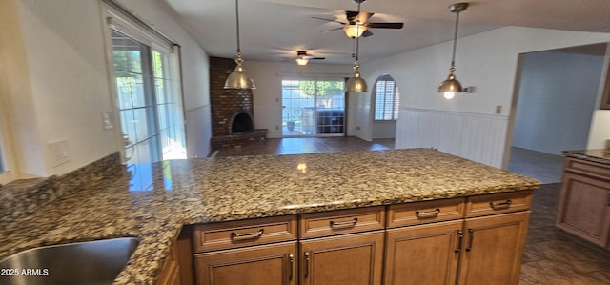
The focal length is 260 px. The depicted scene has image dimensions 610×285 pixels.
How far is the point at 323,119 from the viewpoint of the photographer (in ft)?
28.6

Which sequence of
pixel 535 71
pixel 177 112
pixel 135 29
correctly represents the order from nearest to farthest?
pixel 135 29, pixel 177 112, pixel 535 71

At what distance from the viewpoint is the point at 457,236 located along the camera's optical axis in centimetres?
154

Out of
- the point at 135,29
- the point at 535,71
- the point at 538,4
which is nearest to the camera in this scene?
the point at 538,4

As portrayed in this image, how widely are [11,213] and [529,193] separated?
103 inches

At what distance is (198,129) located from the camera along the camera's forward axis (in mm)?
4957

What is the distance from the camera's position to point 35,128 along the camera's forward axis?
1.17 m

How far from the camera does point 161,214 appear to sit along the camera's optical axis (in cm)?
114

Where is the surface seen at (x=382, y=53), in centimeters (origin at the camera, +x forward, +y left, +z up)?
(621, -184, 210)

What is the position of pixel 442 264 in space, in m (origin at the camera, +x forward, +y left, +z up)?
(1.55, -0.81, -0.72)

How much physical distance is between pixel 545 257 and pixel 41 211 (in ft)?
11.6

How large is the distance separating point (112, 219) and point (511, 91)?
179 inches

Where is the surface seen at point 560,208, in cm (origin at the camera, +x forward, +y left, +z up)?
(257, -250, -64)

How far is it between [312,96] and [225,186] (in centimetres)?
725

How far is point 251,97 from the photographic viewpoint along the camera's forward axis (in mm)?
7891

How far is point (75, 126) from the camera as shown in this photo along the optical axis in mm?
1426

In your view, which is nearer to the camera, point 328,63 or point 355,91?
point 355,91

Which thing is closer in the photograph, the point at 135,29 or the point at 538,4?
the point at 538,4

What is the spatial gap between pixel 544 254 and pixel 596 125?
1.60m

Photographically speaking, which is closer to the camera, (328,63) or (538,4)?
(538,4)

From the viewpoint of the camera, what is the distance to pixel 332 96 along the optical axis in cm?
866

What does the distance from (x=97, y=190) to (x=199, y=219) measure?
28.2 inches

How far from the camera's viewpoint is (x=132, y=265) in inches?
31.7
